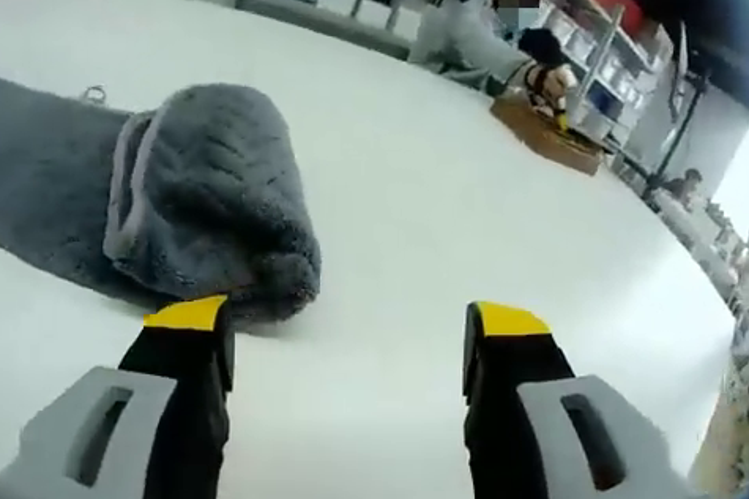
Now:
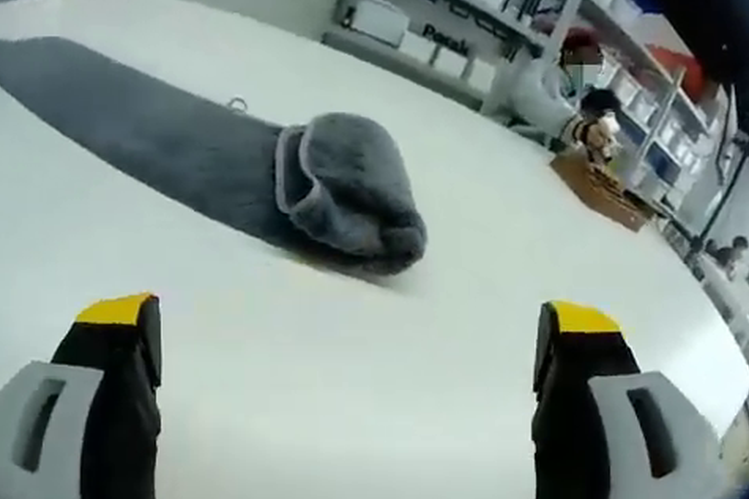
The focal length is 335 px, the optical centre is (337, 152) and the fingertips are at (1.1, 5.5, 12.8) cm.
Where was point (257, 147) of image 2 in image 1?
[98, 151]
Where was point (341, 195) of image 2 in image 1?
[187, 209]
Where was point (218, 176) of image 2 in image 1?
[44, 200]
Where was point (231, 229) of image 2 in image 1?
[54, 279]
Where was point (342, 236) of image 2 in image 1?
[184, 278]
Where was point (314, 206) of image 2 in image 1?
[135, 239]
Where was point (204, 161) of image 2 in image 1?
[31, 182]
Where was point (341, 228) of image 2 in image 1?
[180, 267]
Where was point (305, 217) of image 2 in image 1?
[127, 257]
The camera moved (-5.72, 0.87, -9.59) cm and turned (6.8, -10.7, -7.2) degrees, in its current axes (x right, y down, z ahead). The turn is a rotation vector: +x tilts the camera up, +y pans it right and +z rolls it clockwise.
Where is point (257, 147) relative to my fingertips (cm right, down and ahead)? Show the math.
Same point in image 1: (98, 151)
Lens distortion: too large to triangulate
Depth by eye ≈ 33.6 cm
Right of the camera ≈ -8.2 cm
Down from the camera ≈ -0.5 cm
From the fingertips = (right, down, depth) - fingertips = (-8.2, -0.5, 33.6) - (1.1, 5.5, 12.8) = (-9.3, -6.0, 20.8) cm
Would closing now pinch that exact spot? no
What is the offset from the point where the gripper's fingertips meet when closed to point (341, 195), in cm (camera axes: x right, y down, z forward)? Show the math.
Same point in image 1: (187, 209)
Lens distortion: too large to triangulate
Depth by eye ≈ 27.4 cm
Right of the camera = (x - centre x) × depth / focal length = (341 - 337) × 27.4 / 335 = 0.3 cm
Down from the camera = (y - centre y) × depth / focal length = (195 - 152) × 27.4 / 335 = 3.5 cm
From the fingertips = (right, down, depth) - fingertips = (0.3, 3.5, 27.4) - (1.1, 5.5, 12.8) = (-0.8, -2.0, 14.6) cm
Would closing now pinch that exact spot? no
